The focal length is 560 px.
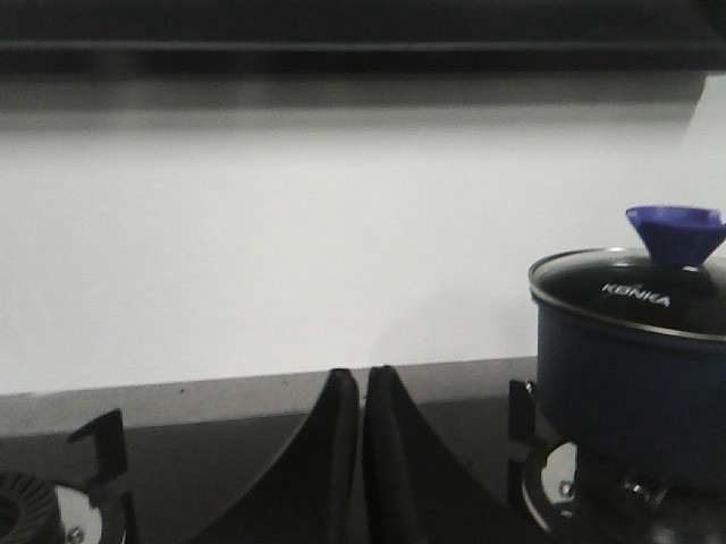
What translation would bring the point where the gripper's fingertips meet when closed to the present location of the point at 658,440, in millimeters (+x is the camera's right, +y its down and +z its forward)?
(146, 62, 163)

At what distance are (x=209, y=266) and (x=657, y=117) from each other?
488mm

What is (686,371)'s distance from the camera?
26.5 centimetres

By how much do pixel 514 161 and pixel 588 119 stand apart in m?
0.087

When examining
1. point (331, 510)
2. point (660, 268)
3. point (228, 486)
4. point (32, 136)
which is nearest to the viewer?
point (331, 510)

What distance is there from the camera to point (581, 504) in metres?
0.355

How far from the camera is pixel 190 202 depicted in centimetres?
54.3

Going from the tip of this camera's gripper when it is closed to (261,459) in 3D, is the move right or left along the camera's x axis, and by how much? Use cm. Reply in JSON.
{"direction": "left", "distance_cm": 8.1}

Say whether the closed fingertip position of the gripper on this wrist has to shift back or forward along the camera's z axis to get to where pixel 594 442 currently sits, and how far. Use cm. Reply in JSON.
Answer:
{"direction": "forward", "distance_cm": 19.1}

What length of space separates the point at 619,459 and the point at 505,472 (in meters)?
0.136

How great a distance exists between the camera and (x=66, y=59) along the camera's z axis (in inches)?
17.47

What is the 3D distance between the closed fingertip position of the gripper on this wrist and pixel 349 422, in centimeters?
2.9

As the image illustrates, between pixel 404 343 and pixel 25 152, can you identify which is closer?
pixel 25 152

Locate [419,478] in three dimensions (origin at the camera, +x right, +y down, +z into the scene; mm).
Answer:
(7, 30, 74)

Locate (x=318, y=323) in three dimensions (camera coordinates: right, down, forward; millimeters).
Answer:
(-48, 78, 589)

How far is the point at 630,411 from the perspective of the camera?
0.286m

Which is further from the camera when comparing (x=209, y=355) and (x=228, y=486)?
(x=209, y=355)

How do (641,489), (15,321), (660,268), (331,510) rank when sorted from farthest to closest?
(15,321), (660,268), (641,489), (331,510)

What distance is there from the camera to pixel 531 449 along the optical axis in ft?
1.471

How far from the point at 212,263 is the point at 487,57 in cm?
32.3

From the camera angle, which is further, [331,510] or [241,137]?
[241,137]

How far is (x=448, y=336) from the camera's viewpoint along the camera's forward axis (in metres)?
0.612

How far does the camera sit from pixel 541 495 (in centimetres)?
37.0

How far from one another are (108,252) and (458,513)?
1.781ft

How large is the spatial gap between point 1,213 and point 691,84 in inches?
27.33

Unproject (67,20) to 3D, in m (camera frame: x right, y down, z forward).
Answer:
(-0.233, -0.180, 0.444)

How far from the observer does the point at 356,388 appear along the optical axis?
0.337 ft
